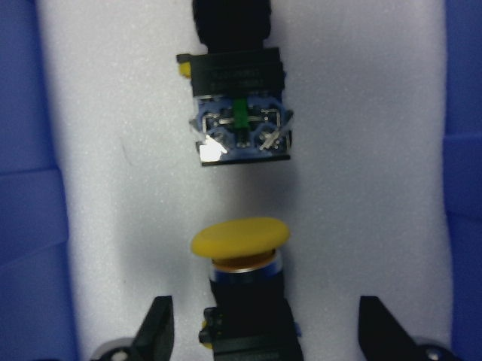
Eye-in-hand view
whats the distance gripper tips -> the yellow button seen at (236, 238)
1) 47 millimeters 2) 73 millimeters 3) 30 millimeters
1) 47 millimeters
